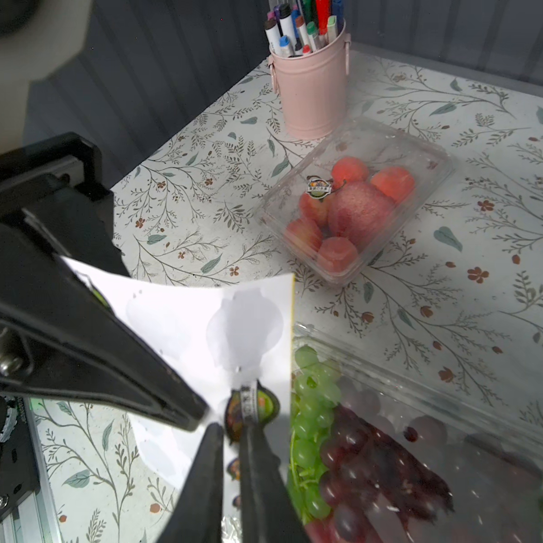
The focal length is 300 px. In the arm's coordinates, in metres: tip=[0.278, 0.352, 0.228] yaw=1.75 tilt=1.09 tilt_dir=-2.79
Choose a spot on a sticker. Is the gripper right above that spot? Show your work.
Sticker: pixel (318, 185)
Going straight down, the gripper lands at: (238, 440)
Gap right in the picture ~ 0.044 m
Gap up in the picture ~ 0.227 m
Picture right, in the arm's axes = (cos(yaw), sin(yaw)) = (cos(1.75), sin(1.75)) = (-0.178, 0.984)
Picture up, in the arm's axes = (-sin(yaw), cos(yaw)) = (-0.984, -0.178)
Move = gap right * picture right + gap up * picture up = 0.044 * (-0.178, 0.984) + 0.227 * (-0.984, -0.178) = (-0.231, 0.003) m
New position = tip + move = (0.278, 0.352) + (-0.231, 0.003) = (0.047, 0.355) m
Distance to move = sqrt((-0.231)**2 + 0.003**2) = 0.231 m
Lined up (within 0.02 m)? 0.231 >= 0.02, so no
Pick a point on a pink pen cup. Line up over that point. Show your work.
Pink pen cup: pixel (309, 80)
Going straight down, the gripper lands at: (238, 440)
Gap right in the picture ~ 0.057 m
Gap up in the picture ~ 0.391 m
Picture right, in the arm's axes = (cos(yaw), sin(yaw)) = (cos(1.75), sin(1.75)) = (-0.178, 0.984)
Picture up, in the arm's axes = (-sin(yaw), cos(yaw)) = (-0.984, -0.178)
Move = gap right * picture right + gap up * picture up = 0.057 * (-0.178, 0.984) + 0.391 * (-0.984, -0.178) = (-0.395, -0.014) m
New position = tip + move = (0.278, 0.352) + (-0.395, -0.014) = (-0.117, 0.338) m
Distance to move = sqrt((-0.395)**2 + (-0.014)**2) = 0.395 m
Lined up to begin with (within 0.02 m)? 0.395 >= 0.02, so no
